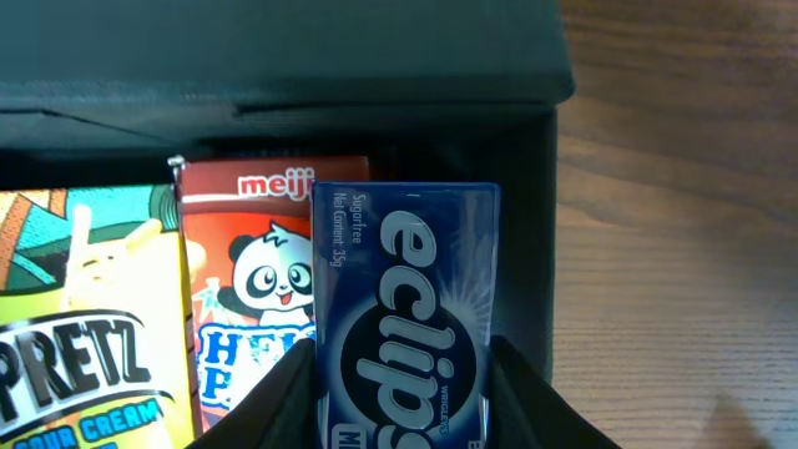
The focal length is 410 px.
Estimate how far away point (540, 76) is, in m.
0.10
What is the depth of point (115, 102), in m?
0.09
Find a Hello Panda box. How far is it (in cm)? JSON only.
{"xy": [251, 299], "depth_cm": 12.6}
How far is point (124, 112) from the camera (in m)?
0.10
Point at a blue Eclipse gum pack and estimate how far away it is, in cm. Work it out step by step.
Location: (405, 313)
Endpoints: (316, 315), (490, 315)
Span in the image = 490 - 316 = 174 px
Actual span ≈ 3.4 cm
Depth = focal length * actual span / span in the image = 410 * 3.4 / 174 = 8.0 cm
